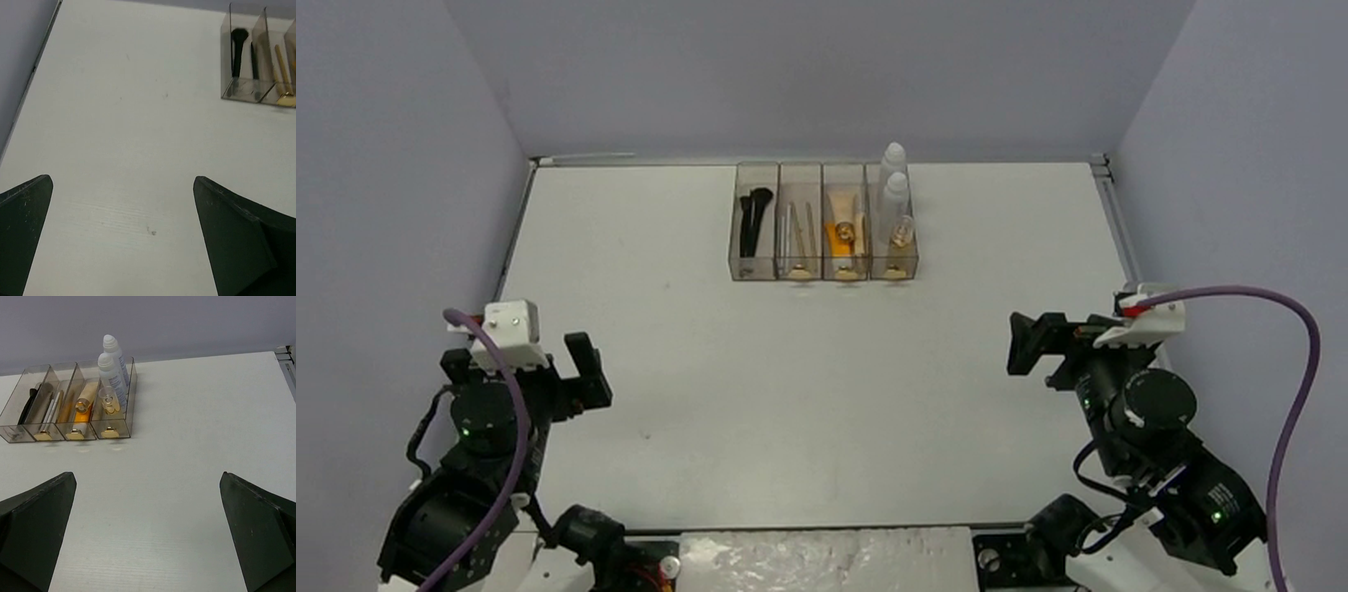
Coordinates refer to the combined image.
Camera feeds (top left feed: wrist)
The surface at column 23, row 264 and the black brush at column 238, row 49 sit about 0.59 m from each other.
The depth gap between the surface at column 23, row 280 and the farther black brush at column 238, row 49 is 0.45 m.
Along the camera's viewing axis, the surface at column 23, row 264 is 0.11 m out.
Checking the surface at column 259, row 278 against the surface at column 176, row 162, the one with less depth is the surface at column 259, row 278.
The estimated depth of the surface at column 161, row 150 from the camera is 0.45 m.
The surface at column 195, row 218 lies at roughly 0.41 m from the camera.
